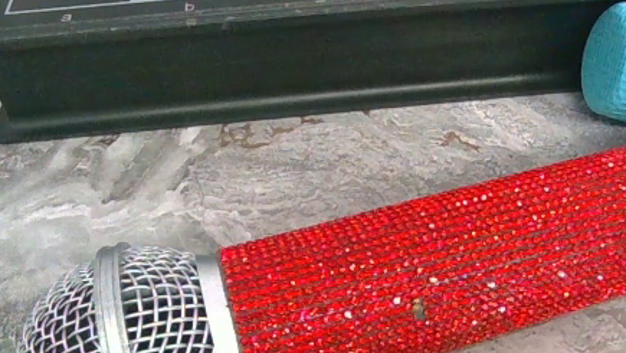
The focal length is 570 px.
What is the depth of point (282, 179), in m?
0.19
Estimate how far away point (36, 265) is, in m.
0.17
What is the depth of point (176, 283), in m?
0.12
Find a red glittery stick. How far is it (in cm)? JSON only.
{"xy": [357, 297], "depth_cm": 12.2}
